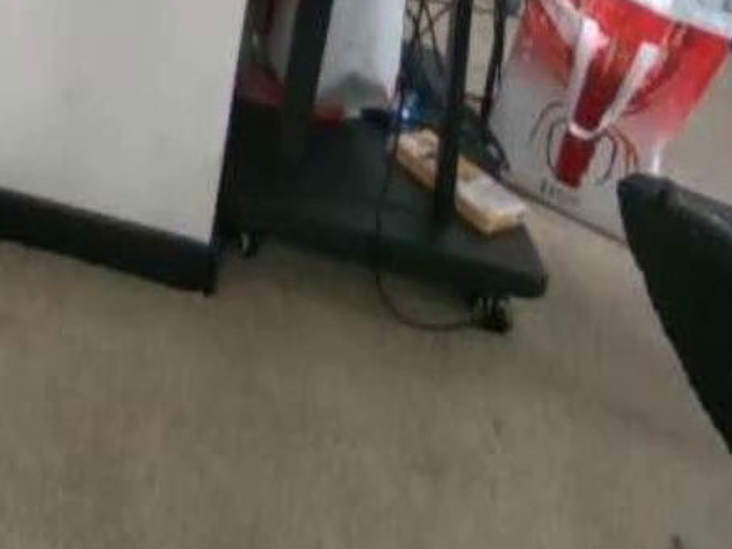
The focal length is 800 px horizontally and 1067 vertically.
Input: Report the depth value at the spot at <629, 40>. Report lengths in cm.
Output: 129.2 centimeters
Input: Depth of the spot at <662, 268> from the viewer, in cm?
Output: 12.1 centimeters
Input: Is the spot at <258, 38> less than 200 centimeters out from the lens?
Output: yes
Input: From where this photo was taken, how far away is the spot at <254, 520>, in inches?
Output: 27.9 inches
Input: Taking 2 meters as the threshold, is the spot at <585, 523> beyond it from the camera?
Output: no
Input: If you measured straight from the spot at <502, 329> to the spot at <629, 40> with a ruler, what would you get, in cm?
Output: 45.3 centimeters
